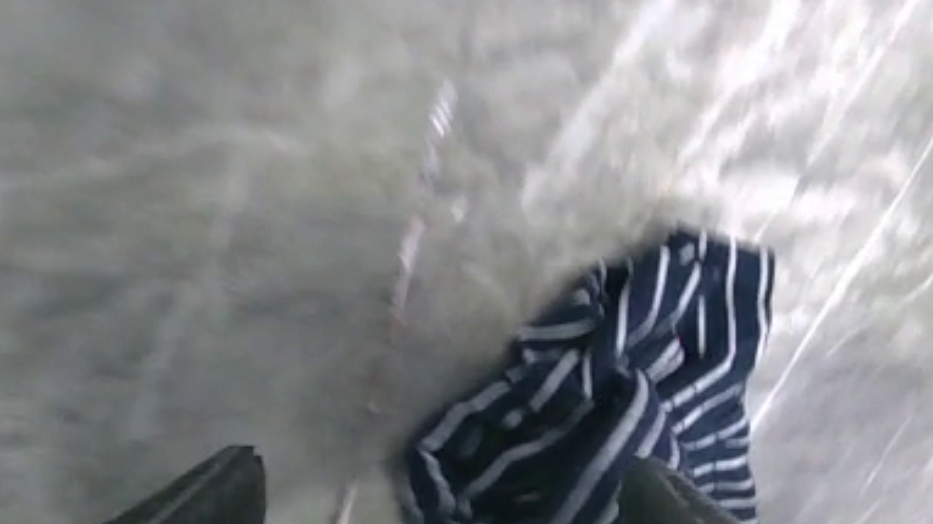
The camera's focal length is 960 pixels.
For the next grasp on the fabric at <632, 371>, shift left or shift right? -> Right
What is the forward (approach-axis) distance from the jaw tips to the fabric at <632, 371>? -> Roughly 3.5 centimetres
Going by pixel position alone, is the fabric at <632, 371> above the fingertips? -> Yes
